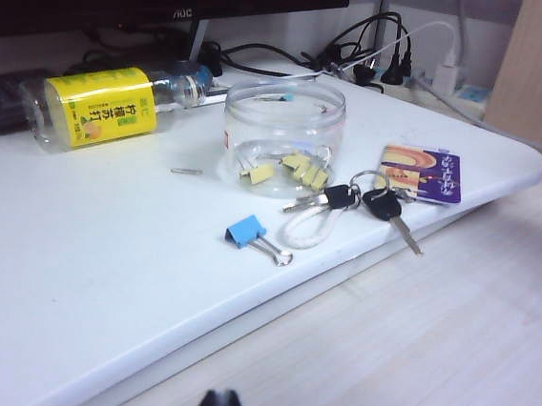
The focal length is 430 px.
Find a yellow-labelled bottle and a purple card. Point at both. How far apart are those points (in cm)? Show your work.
Yellow-labelled bottle: pixel (106, 95), depth ≈ 39.2 cm
Purple card: pixel (422, 173), depth ≈ 38.6 cm
Gap in the image plane ≈ 29.1 cm
Depth gap = 39.2 − 38.6 = 0.6 cm
Distance = √(gap in the image plane² + depth gap²) = √(29.1² + 0.6²) = 29.1 cm
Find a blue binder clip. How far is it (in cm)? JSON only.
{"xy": [246, 232], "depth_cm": 29.6}
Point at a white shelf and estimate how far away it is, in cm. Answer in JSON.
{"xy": [68, 287], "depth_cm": 25.4}
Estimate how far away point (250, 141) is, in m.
0.338
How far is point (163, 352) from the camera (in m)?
0.231
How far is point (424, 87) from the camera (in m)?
0.685
